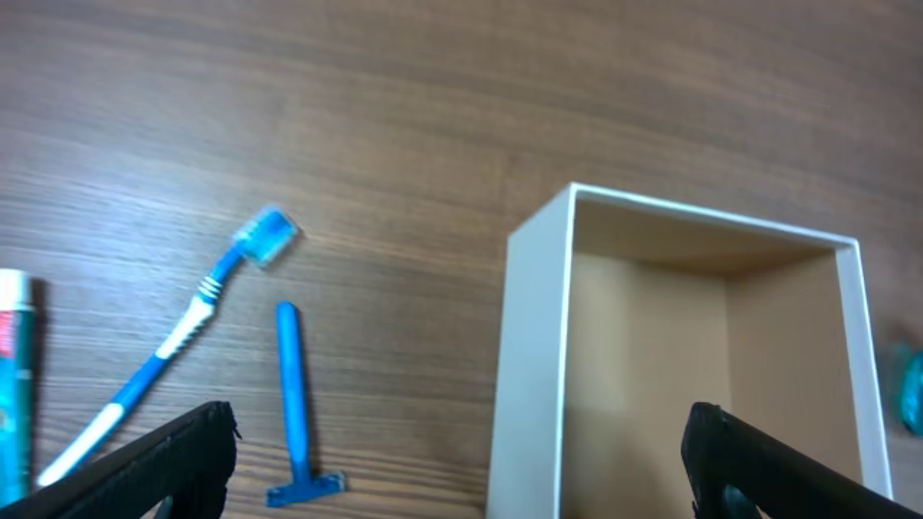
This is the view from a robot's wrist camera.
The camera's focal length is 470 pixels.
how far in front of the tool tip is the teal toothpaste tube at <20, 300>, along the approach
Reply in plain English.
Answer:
Depth-wise, along the approach, the teal toothpaste tube at <20, 300> lies in front of the fingers by 142 millimetres.
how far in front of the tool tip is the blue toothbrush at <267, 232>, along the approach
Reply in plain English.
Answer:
Depth-wise, along the approach, the blue toothbrush at <267, 232> lies in front of the fingers by 196 millimetres.
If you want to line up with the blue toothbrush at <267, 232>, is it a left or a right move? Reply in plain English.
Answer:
Relative to the gripper, the blue toothbrush at <267, 232> is on the left.
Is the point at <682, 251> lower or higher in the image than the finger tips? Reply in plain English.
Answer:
In the image, the point at <682, 251> appears higher than the finger tips.
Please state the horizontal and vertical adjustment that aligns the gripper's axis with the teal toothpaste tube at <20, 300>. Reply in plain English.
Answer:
The alignment correction needed for the teal toothpaste tube at <20, 300> in the gripper's own frame is 235 millimetres to the left and 56 millimetres down.
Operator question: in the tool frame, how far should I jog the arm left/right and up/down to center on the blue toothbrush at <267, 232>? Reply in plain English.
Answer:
To line the gripper up with the blue toothbrush at <267, 232> in its own frame, it should move 120 millimetres to the left and 39 millimetres down.
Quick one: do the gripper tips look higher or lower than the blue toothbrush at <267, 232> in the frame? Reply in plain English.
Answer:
The gripper tips are lower in the frame.
